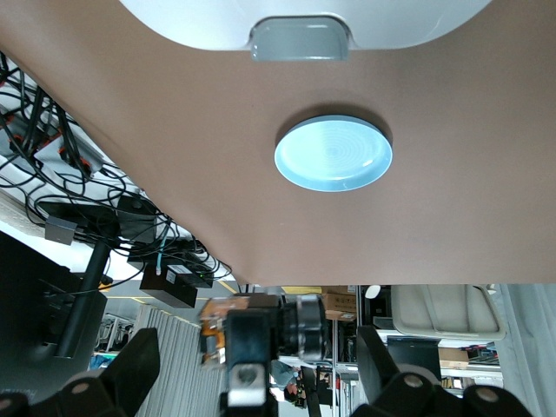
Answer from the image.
<question>Operator question: how far should I jog the arm left/right and up/down to center on the light blue plate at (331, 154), in cm?</question>
<answer>Right by 10.0 cm / up by 10.5 cm.</answer>
<question>How far forward is the light blue plate, measured from the fingertips along where the gripper points, in cm?</question>
<answer>Roughly 40.8 cm.</answer>
